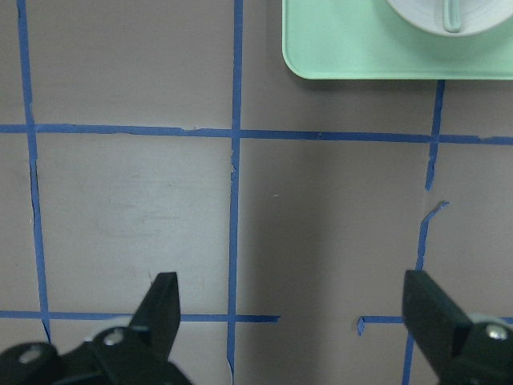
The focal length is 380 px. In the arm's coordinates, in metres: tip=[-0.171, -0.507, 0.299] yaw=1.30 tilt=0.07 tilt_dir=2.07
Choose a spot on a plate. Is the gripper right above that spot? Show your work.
Plate: pixel (482, 15)
Spot straight below the gripper: (265, 184)
Offset right in the image ≈ 0.242 m
Offset up in the image ≈ 0.186 m
Image right, in the arm's axes = (cos(yaw), sin(yaw)) = (cos(1.30), sin(1.30)) = (0.267, 0.964)
Image up, in the arm's axes = (-sin(yaw), cos(yaw)) = (-0.964, 0.267)
Move = offset right × image right + offset up × image up = 0.242 × (0.267, 0.964) + 0.186 × (-0.964, 0.267) = (-0.115, 0.283) m
New position = tip + move = (-0.171, -0.507) + (-0.115, 0.283) = (-0.286, -0.224) m
Length of the move = √((-0.115)² + 0.283²) = 0.305 m
Lined up (within 0.02 m)? 0.305 ≥ 0.02, so no
